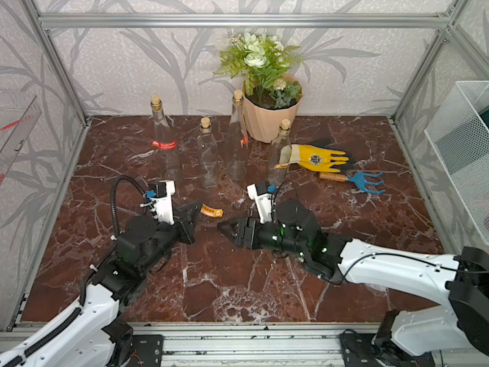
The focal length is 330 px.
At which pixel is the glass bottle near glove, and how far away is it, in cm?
(280, 149), 107.5 cm
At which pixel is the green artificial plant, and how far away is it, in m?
(262, 63), 0.958 m
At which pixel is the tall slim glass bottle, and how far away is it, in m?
(237, 148), 1.011 m
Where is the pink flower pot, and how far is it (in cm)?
(262, 124), 106.5 cm
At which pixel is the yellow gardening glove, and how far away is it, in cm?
(308, 157), 109.4 cm
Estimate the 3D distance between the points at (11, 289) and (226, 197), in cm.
63.3
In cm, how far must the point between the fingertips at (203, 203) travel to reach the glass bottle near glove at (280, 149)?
39.5
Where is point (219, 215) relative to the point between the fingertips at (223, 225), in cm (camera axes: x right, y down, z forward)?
-1.0, -1.6, 2.7
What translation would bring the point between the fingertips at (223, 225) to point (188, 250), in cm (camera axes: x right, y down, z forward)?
-9.8, 10.3, 13.9
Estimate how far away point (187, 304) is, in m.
0.822
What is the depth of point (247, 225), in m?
0.700
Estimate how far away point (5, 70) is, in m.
0.858
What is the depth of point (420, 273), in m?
0.486
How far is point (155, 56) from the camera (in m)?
1.077
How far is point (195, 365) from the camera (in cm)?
74.1
